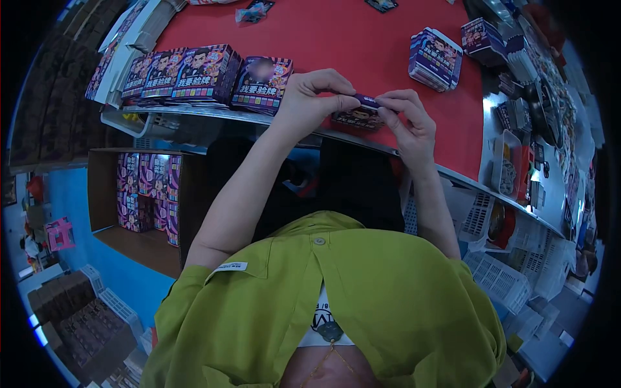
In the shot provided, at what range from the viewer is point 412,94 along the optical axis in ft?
0.695

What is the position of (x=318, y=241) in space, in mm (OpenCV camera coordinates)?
(14, 54, 226)

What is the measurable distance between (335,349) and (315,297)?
0.058m

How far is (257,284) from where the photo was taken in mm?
179

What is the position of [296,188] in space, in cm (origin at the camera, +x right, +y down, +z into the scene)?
(-4.6, -2.5, 88.8)

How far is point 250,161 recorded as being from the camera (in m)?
0.253

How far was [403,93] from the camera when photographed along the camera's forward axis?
216 mm

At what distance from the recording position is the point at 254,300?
0.167 metres

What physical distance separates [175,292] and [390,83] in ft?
1.617

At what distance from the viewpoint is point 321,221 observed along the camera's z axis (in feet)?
1.043

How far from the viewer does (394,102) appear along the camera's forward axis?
0.702 feet

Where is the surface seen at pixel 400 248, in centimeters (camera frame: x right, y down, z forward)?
(10.8, 6.2, 20.5)

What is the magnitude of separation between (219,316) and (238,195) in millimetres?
158

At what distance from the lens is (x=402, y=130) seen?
0.740ft

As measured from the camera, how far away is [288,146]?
243mm
